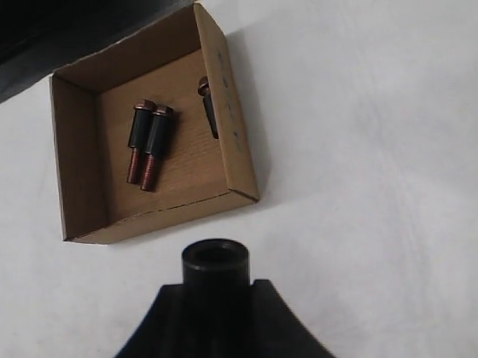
Which side edge, left or right, would the bolt @ (x=142, y=124) leave the frame through if it took the longest horizontal path out?

Right.

Starting from the middle of the photo, should the arm slide right or left to avoid the cardboard box @ (x=159, y=64)?

Right.

